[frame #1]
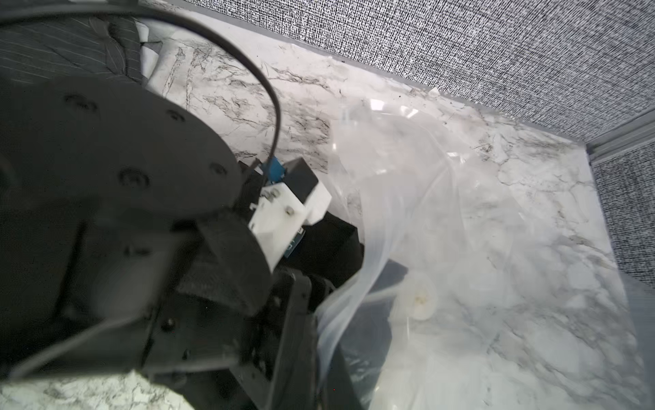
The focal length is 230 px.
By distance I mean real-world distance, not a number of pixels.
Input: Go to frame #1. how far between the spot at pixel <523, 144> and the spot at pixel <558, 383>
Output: 14.3 in
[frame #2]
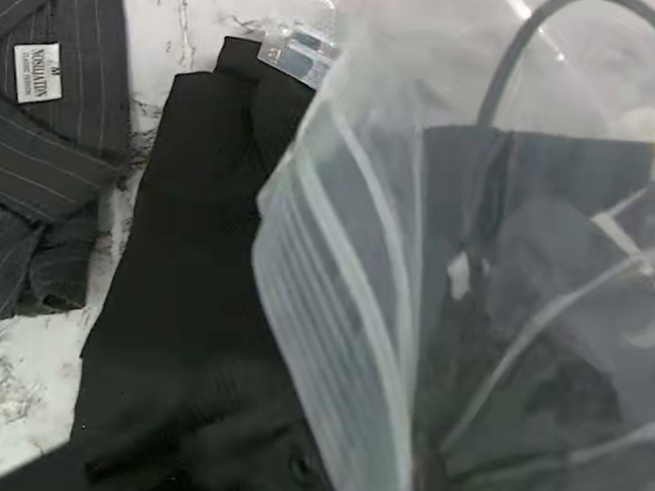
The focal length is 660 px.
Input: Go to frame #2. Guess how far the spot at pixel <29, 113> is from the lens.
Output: 14.8 in
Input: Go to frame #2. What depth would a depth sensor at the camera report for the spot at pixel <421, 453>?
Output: 3.6 in
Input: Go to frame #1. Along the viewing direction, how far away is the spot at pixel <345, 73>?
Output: 16.8 in
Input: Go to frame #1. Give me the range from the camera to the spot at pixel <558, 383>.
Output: 11.6 in
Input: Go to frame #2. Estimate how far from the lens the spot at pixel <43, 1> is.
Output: 15.3 in
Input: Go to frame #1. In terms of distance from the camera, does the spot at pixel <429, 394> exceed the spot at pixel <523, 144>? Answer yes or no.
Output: no
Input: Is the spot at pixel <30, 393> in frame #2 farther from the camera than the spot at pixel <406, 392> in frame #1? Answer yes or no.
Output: yes
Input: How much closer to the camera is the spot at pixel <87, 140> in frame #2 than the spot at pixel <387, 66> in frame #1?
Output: 3.1 in
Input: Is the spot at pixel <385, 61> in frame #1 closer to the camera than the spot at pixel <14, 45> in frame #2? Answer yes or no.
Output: no
